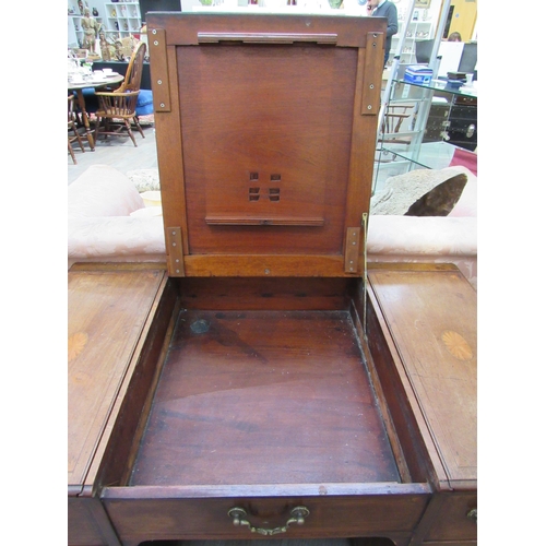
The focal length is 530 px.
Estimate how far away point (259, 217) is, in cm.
115.3
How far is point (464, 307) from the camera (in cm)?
112.5
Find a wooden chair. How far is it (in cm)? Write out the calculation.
Pixel: (122, 101)
Opposite edges: (106, 135), (143, 43)
Apparent size = √((143 - 106)² + (135 - 43)²) = 99 px
True size ≈ 83.7 cm
Depth = focal length · true size / apparent size = 530 · 83.7 / 99 = 448.1 cm
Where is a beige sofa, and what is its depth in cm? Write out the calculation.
Pixel: (143, 234)
Opposite edges: (68, 217), (474, 237)
Apparent size = √((474 - 68)² + (237 - 217)²) = 406 px
True size ≈ 98.4 cm
Depth = focal length · true size / apparent size = 530 · 98.4 / 406 = 128.5 cm
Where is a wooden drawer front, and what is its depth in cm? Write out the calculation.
Pixel: (261, 517)
Opposite edges: (113, 519), (423, 510)
Apparent size = √((423 - 113)² + (519 - 510)²) = 310 px
True size ≈ 50.8 cm
Depth = focal length · true size / apparent size = 530 · 50.8 / 310 = 86.9 cm
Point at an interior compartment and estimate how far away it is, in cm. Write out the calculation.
Pixel: (264, 390)
Opposite edges: (149, 412), (367, 370)
Apparent size = √((367 - 149)² + (412 - 370)²) = 222 px
True size ≈ 46.6 cm
Depth = focal length · true size / apparent size = 530 · 46.6 / 222 = 111.3 cm
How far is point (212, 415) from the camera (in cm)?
106.7
